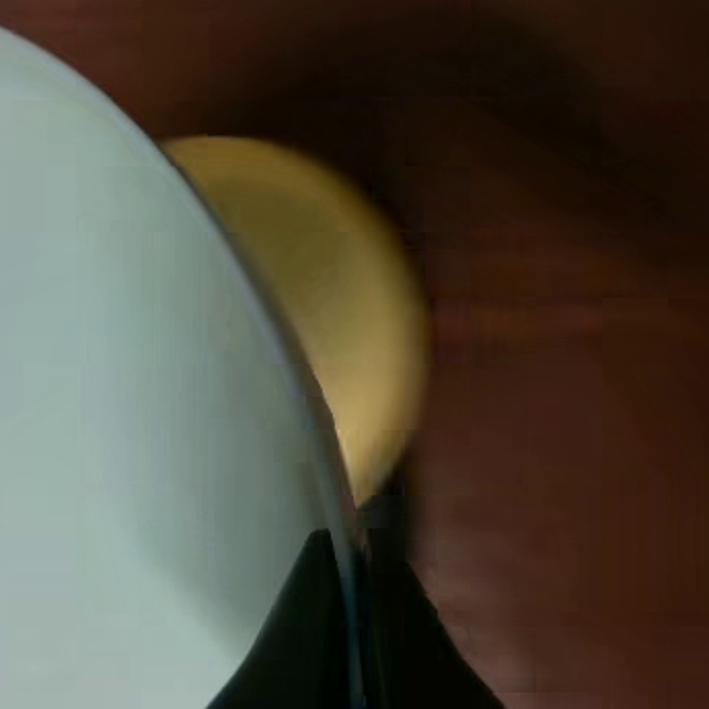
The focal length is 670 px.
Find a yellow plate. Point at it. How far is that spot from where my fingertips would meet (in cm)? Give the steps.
Where the fingertips would meet: pixel (331, 581), depth: about 9.5 cm
Yellow plate: pixel (309, 229), depth: about 28.6 cm
Ahead = object depth - fingertip depth = 28.6 - 9.5 = 19.1 cm
Right of the fingertips: about -1.0 cm
Down from the fingertips: about -8.1 cm
Distance = sqrt(ahead^2 + right^2 + down^2) = sqrt(19.1^2 + (-1.0)^2 + (-8.1)^2) = 20.8 cm
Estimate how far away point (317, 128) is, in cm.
34.2
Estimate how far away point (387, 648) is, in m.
0.062
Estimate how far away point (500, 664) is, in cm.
30.2
